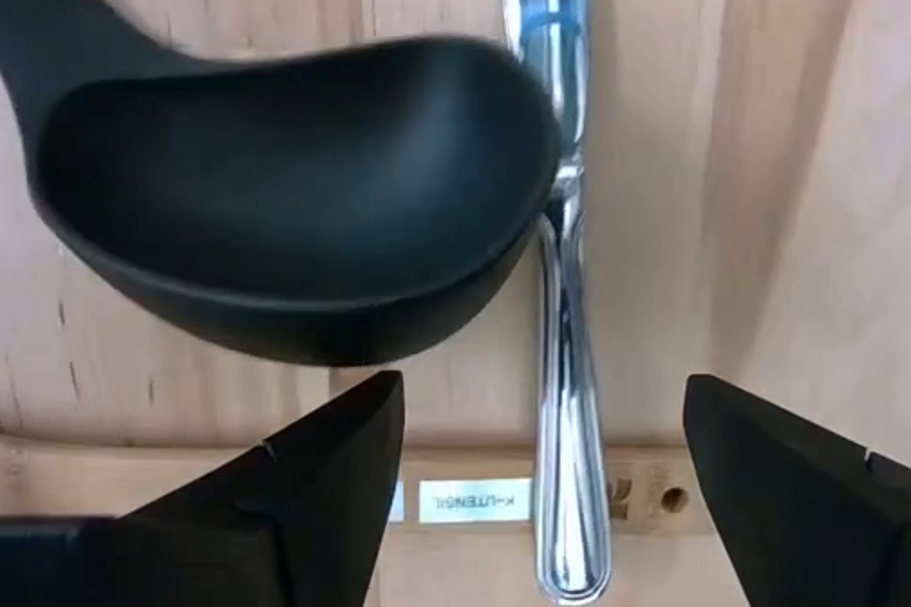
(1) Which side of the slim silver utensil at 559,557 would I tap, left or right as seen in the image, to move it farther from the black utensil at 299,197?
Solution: left
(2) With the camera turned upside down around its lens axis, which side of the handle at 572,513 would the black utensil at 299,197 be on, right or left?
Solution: right
